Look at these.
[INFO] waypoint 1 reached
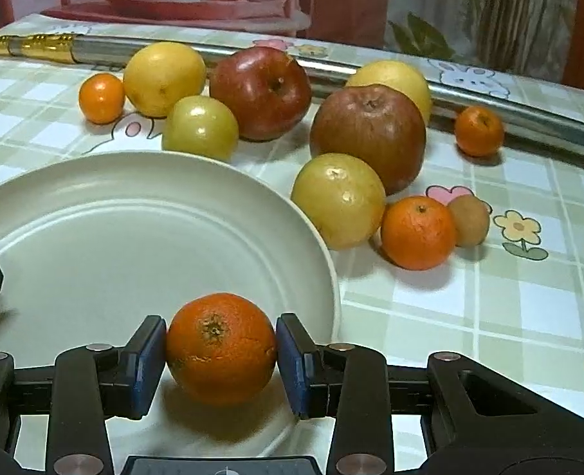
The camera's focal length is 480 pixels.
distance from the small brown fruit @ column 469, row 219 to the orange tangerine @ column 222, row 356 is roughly 166 millimeters
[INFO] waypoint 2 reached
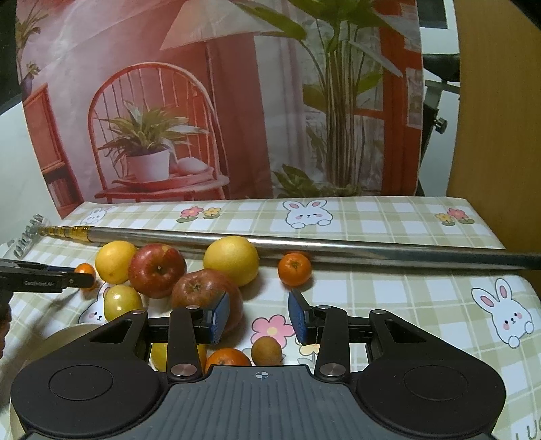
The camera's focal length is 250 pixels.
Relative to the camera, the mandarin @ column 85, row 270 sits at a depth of 271 millimeters.
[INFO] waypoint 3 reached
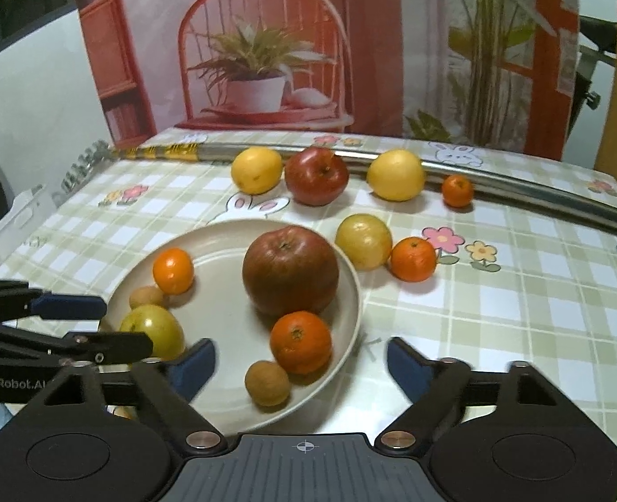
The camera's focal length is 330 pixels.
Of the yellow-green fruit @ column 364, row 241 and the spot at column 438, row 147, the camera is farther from the spot at column 438, row 147.
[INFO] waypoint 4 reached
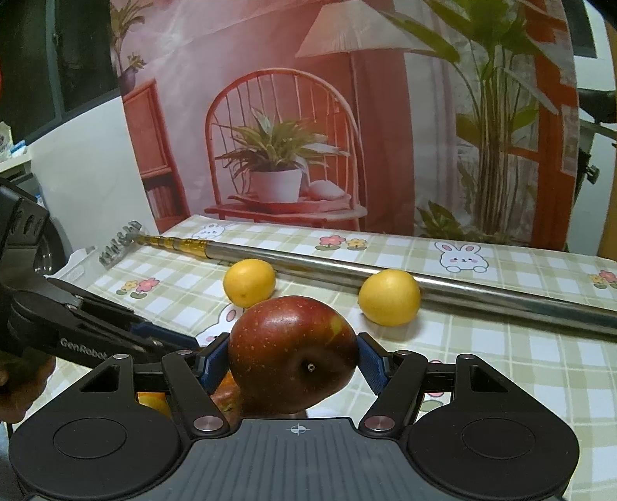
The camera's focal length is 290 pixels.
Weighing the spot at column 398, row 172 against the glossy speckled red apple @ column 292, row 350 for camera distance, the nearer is the glossy speckled red apple @ column 292, row 350.
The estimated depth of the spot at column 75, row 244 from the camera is 1218 millimeters.
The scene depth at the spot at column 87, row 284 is 977 millimeters.
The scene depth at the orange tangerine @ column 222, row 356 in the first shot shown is 121 millimeters.
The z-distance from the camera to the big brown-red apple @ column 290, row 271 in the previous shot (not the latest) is 204 millimeters.
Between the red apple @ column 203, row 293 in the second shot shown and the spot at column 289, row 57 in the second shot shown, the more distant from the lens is the spot at column 289, row 57 in the second shot shown.
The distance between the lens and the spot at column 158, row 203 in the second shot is 504 millimeters.
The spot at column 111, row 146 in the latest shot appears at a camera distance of 1114 millimeters.
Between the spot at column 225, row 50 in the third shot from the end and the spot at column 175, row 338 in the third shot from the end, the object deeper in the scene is the spot at column 225, row 50 in the third shot from the end.
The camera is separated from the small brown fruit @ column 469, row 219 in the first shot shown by 240 millimeters.
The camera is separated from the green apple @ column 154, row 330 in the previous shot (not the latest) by 187 millimeters.
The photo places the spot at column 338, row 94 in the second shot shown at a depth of 489 millimeters.
